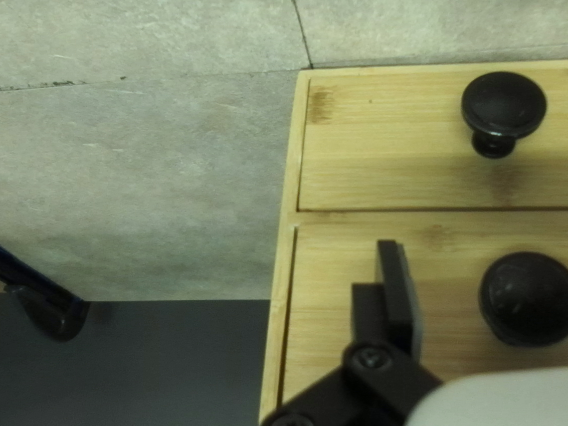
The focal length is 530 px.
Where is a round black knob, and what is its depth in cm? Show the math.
Pixel: (502, 99)
Opposite edges: (467, 124), (545, 99)
Apparent span = √((545 - 467)² + (124 - 99)²) = 82 px
Real span ≈ 2.9 cm
Distance = focal length × real span / apparent span = 530 × 2.9 / 82 = 18.7 cm
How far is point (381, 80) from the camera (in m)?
0.238
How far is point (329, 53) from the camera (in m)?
0.243
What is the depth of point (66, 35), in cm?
24.3
